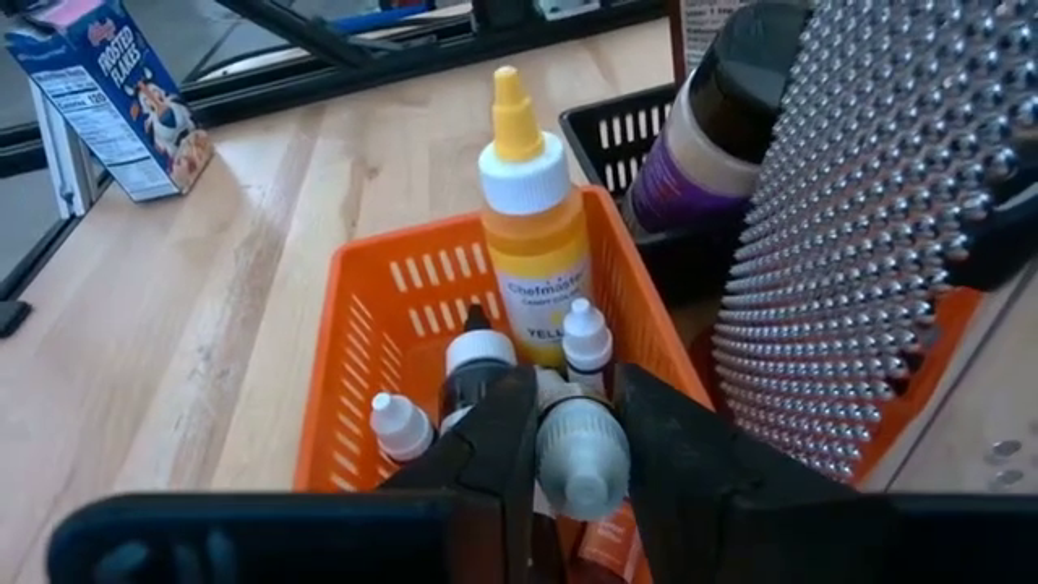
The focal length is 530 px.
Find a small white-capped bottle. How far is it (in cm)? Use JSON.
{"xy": [401, 424], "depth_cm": 16.7}
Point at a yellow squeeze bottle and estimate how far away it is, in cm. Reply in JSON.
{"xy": [536, 224], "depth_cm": 16.4}
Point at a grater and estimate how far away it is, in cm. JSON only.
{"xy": [892, 226], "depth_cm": 9.2}
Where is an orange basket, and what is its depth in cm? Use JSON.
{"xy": [412, 274], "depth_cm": 22.2}
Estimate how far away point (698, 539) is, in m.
0.065
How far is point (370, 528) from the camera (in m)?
0.035
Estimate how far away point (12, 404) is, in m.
0.268
